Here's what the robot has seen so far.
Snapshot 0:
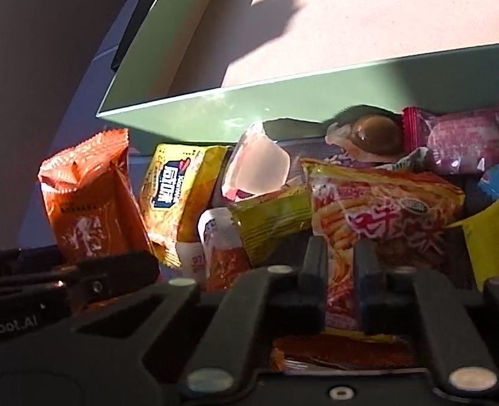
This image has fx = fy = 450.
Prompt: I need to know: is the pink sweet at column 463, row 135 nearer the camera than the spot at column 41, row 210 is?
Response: yes

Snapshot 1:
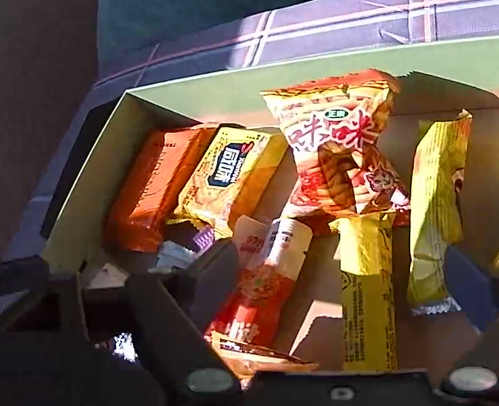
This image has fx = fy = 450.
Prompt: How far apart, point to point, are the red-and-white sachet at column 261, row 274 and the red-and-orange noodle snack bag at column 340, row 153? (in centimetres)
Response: 7.8

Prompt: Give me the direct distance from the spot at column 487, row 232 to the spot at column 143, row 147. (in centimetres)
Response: 26.4

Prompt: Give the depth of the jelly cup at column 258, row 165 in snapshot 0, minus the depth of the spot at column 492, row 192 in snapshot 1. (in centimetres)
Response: 4.6

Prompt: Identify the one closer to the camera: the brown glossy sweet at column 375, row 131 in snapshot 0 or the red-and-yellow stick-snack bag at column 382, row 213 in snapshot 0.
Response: red-and-yellow stick-snack bag

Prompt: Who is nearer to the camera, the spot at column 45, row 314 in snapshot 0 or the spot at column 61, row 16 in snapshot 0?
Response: spot at column 45, row 314 in snapshot 0

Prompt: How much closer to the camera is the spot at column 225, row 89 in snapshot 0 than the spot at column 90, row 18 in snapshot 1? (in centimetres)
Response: 90.4

